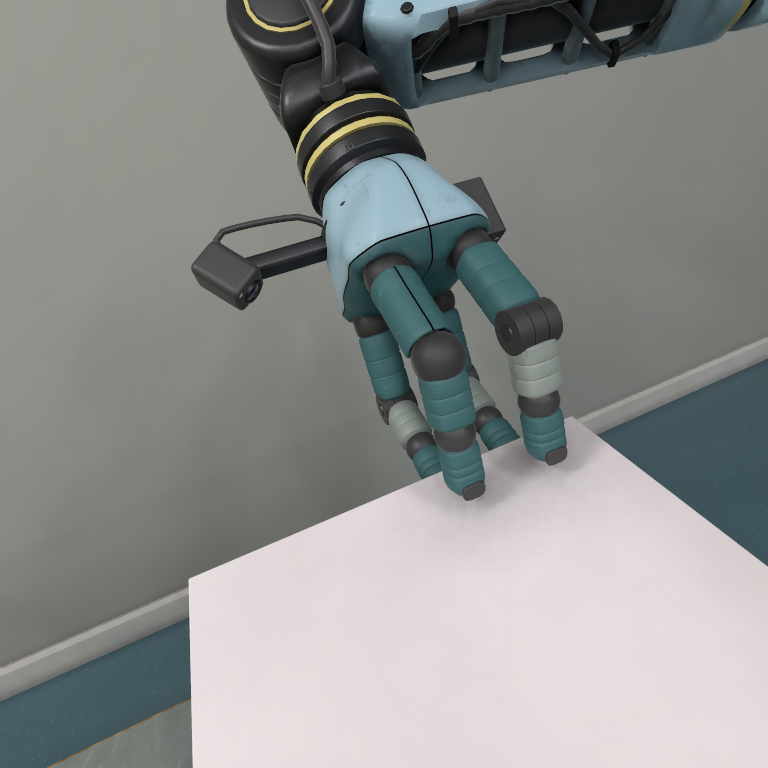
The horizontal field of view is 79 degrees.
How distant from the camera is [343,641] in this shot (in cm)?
15.1

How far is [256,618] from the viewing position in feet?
0.536

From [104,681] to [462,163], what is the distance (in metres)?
1.508

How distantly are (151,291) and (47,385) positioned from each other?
0.879ft

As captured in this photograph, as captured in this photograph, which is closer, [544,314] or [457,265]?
[544,314]

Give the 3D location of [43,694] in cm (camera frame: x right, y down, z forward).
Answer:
(-86.2, 78.6, 116.9)

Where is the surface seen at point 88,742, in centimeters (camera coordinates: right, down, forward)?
(-67.7, 82.2, 105.8)

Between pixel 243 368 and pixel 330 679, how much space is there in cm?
91.4

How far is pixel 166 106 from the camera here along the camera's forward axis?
740 mm

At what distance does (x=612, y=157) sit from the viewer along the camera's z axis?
1.090m

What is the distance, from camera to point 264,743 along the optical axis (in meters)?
0.132

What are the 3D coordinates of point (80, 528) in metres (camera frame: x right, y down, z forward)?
(-0.684, 0.326, 1.040)

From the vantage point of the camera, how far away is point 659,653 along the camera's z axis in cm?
13.3

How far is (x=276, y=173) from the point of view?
84.4 centimetres

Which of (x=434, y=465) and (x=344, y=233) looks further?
(x=434, y=465)

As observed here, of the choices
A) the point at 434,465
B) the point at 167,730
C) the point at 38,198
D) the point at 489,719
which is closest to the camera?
the point at 489,719

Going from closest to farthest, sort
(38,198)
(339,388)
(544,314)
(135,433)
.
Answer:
(544,314), (38,198), (135,433), (339,388)

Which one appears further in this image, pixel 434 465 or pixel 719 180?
pixel 719 180

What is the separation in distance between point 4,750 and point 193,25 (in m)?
1.567

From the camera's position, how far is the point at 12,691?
1172mm

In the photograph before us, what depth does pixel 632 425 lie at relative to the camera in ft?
5.175

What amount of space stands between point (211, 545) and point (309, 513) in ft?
0.859

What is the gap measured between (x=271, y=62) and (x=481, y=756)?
27.0cm
